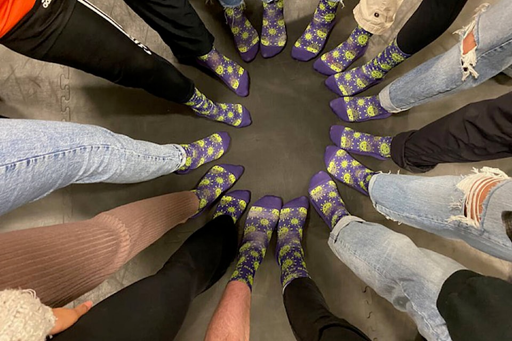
In this image, the depth of point (368,7) is roughly 1.35 metres.
Looking through the camera, the patterned crew sock located at (256,238) is about 1.50 metres away.
Point (464,220) lies at roughly 1.04 metres from the camera.
